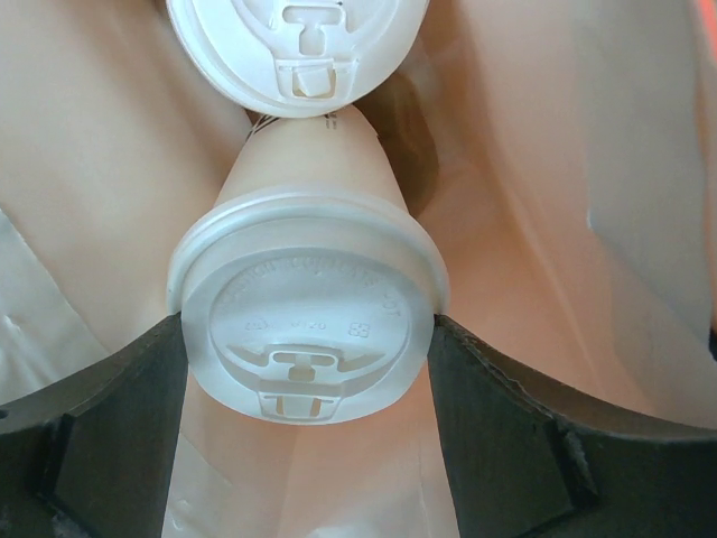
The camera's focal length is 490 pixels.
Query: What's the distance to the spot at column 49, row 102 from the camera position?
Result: Looks like 21.0 cm.
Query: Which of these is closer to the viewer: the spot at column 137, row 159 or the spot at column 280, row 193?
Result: The spot at column 280, row 193 is nearer the lens.
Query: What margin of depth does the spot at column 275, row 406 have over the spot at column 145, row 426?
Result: 5.8 cm, approximately.
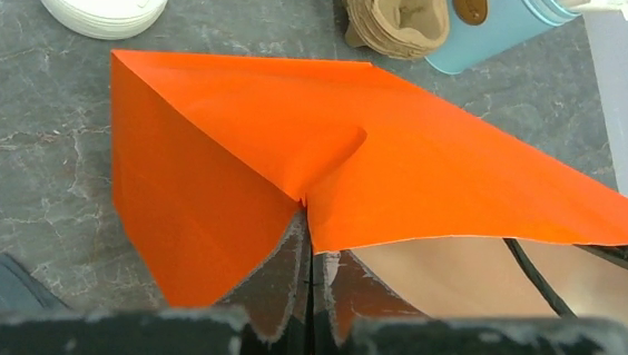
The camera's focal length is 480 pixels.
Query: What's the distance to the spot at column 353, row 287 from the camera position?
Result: Looks like 8.9 cm.
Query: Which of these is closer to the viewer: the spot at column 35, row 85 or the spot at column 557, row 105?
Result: The spot at column 35, row 85 is nearer the lens.
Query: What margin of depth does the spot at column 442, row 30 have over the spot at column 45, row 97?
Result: 14.2 cm, approximately.
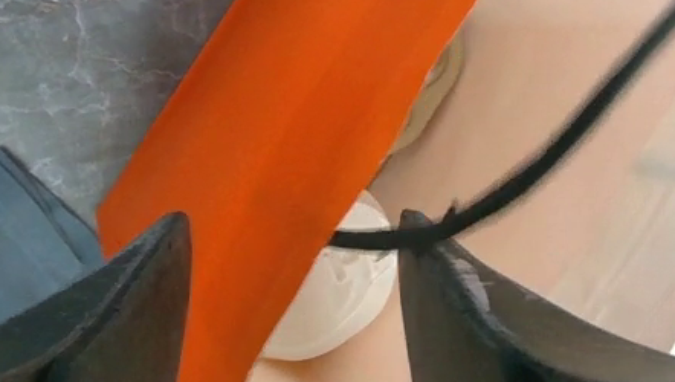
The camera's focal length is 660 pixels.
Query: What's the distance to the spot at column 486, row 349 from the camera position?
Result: Looks like 8.0 cm.
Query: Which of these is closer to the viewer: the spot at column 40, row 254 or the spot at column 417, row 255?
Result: The spot at column 417, row 255 is nearer the lens.
